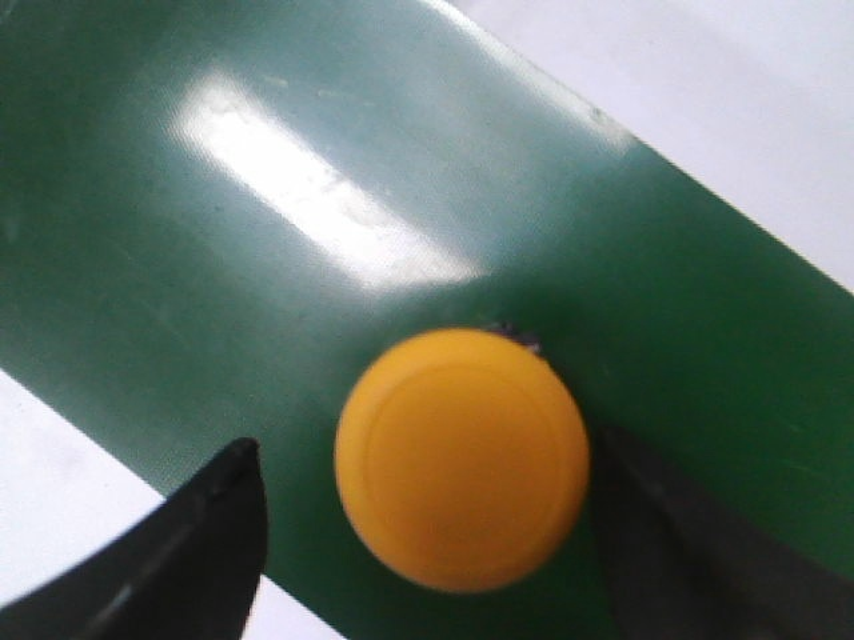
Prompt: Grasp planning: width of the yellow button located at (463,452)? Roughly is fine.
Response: Approximately 42 millimetres.

